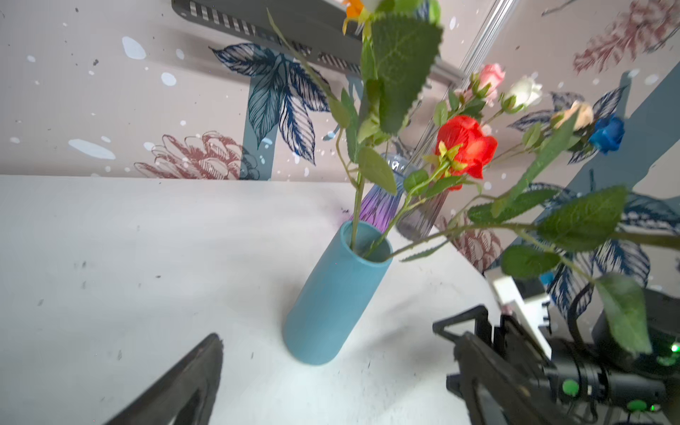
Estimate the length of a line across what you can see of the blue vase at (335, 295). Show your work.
Physical span ~ 8.1 cm
Opposite edges: (307, 279), (363, 312)
Span in pixels = sqrt((363 - 307)**2 + (312 - 279)**2) = 65 px
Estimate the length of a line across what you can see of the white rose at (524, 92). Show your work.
Physical span ~ 5.2 cm
Opposite edges: (515, 82), (535, 104)
Span in pixels = sqrt((535 - 515)**2 + (104 - 82)**2) = 30 px
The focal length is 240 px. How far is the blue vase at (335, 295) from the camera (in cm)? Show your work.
Depth = focal length * physical span / span in pixels = 240 * 8.1 / 65 = 29.9 cm
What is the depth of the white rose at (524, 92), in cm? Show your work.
Depth = focal length * physical span / span in pixels = 240 * 5.2 / 30 = 41.6 cm
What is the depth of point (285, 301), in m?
0.430
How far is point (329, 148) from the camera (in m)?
0.754
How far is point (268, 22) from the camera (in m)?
0.350
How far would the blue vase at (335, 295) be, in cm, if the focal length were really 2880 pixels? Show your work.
Depth = focal length * physical span / span in pixels = 2880 * 8.1 / 65 = 358.9 cm
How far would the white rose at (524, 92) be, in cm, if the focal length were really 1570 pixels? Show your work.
Depth = focal length * physical span / span in pixels = 1570 * 5.2 / 30 = 272.1 cm
